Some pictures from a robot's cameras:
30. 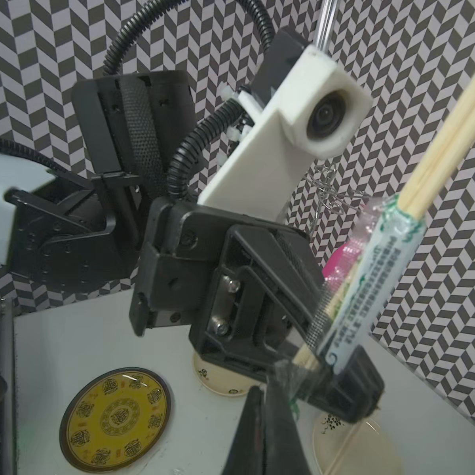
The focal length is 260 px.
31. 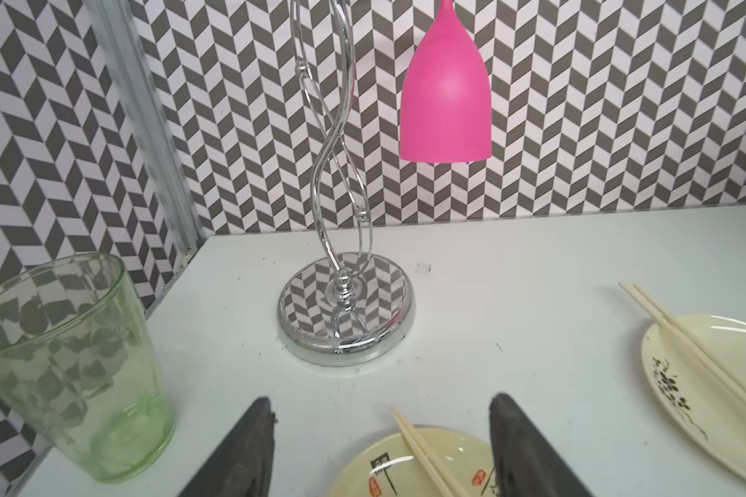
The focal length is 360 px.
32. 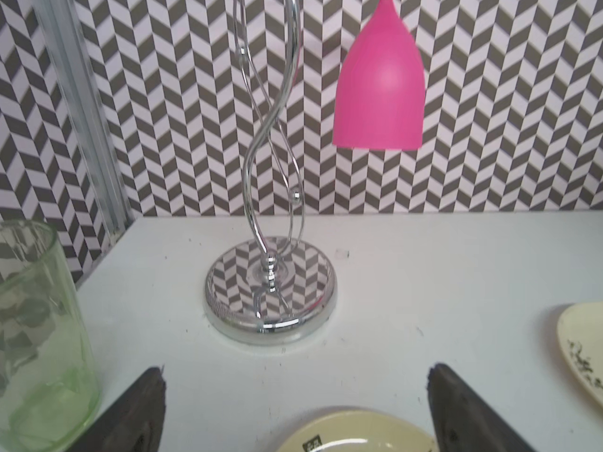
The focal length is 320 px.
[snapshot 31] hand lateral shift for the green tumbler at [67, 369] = Left: 167 mm.
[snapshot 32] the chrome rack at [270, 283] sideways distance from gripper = Left: 11 mm.
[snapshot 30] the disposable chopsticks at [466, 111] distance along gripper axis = 18 mm.
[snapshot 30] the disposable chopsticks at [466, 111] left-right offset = Right: 59 mm.
